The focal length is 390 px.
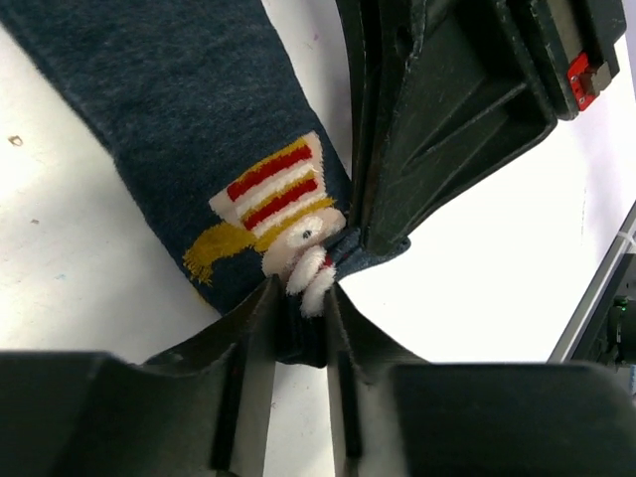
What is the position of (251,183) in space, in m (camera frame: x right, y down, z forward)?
(-0.023, -0.021, 0.140)

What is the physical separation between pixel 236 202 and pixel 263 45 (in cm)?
6.2

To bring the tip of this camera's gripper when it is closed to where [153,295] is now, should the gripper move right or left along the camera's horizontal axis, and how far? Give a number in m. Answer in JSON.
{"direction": "left", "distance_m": 0.049}

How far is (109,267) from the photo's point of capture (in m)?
0.12

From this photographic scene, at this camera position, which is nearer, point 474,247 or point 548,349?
point 474,247

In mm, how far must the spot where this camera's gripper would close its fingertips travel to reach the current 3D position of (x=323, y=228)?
24

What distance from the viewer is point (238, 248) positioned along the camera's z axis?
137 mm

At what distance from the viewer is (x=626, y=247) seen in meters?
0.44

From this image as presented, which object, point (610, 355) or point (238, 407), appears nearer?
point (238, 407)

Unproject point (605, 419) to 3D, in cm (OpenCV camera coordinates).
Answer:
(2.3, 1.4, 3.0)

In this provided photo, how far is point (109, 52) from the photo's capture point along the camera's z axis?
11.5 centimetres

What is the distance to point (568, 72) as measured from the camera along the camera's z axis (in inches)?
4.63

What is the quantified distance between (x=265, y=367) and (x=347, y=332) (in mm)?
43

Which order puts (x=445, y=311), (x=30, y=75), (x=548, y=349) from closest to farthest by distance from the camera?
1. (x=30, y=75)
2. (x=445, y=311)
3. (x=548, y=349)

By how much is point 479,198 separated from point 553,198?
0.392ft

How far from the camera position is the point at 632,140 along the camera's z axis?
18.68 inches

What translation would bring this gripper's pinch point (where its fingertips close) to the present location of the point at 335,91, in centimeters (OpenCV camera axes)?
(1.5, -8.7, 3.0)

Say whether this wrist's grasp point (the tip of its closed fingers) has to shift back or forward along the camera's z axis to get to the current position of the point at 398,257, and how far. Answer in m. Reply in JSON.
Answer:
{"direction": "forward", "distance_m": 0.056}

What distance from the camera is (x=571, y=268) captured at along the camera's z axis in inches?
13.79

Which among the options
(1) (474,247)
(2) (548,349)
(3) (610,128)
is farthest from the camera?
(3) (610,128)

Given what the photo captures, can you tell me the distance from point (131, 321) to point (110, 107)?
6.7 cm

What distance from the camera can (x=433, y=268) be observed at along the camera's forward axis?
224 millimetres

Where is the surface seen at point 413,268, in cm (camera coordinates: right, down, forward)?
(5.3, 1.5, 21.3)

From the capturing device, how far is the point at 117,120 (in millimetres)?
118

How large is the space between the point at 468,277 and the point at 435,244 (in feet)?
0.13

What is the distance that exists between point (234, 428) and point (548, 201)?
328 mm

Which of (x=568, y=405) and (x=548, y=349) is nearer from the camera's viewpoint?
(x=568, y=405)
